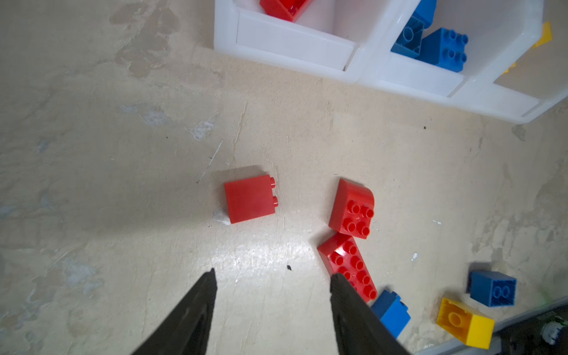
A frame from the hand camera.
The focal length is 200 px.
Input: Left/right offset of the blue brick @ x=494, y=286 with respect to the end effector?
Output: 10.5 inches right
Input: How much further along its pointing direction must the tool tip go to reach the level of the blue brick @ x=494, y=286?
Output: 3.6 inches
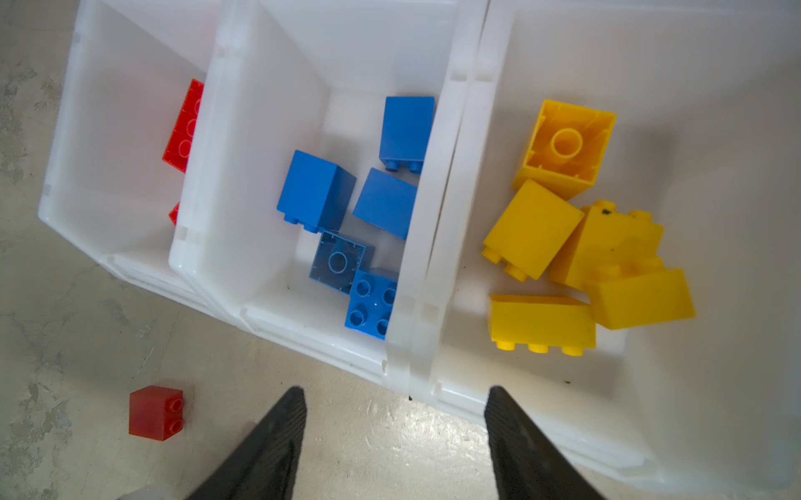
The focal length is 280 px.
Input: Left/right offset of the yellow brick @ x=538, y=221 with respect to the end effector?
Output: 2.9 inches right
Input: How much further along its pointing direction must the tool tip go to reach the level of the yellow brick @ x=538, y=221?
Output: 2.8 inches
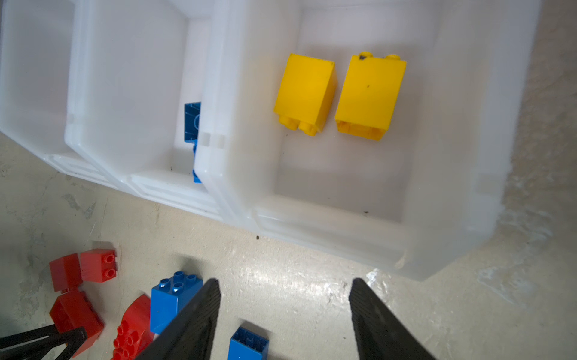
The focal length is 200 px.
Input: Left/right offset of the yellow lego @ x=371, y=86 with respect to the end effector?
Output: 2.1 inches right
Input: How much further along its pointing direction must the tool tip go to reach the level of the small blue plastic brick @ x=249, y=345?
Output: 1.4 inches
